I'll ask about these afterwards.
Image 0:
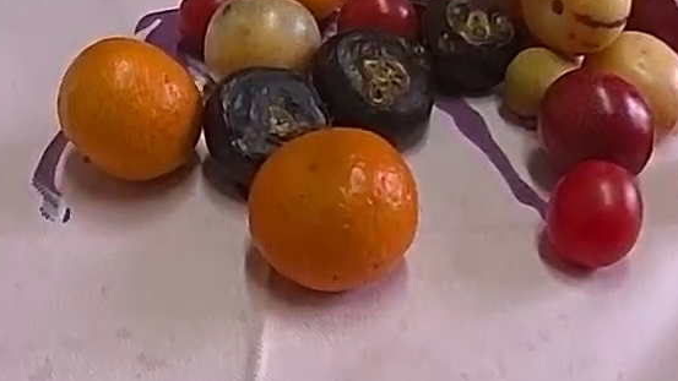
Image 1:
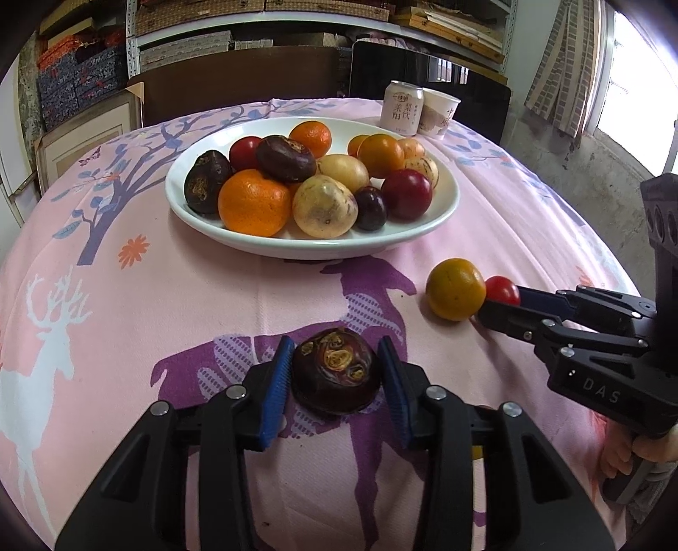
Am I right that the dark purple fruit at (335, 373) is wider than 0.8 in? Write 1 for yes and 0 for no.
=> 1
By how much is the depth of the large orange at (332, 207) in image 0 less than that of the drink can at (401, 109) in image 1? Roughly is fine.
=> 6 in
